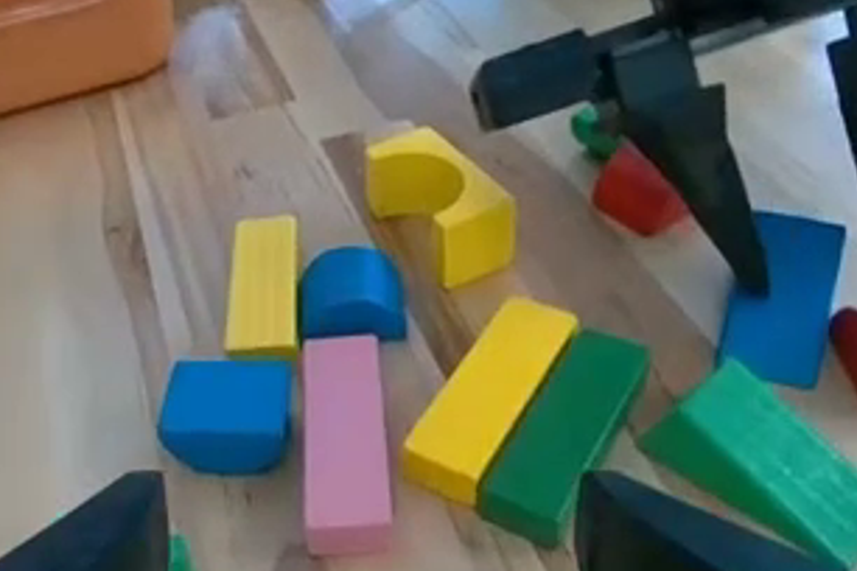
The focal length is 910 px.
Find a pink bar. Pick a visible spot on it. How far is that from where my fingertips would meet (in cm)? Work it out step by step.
Where the fingertips would meet: at (384, 506), depth ≈ 10.9 cm
Pink bar: at (343, 440), depth ≈ 27.3 cm
Forward = object depth − fingertip depth = 27.3 − 10.9 = 16.4 cm
Right of the fingertips ≈ 0.3 cm
Down from the fingertips ≈ 0.8 cm
Distance = √(forward² + right² + down²) = √(16.4² + 0.3² + 0.8²) = 16.4 cm
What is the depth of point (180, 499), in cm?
28.2
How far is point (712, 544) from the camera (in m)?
0.083
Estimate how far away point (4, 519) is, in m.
0.285
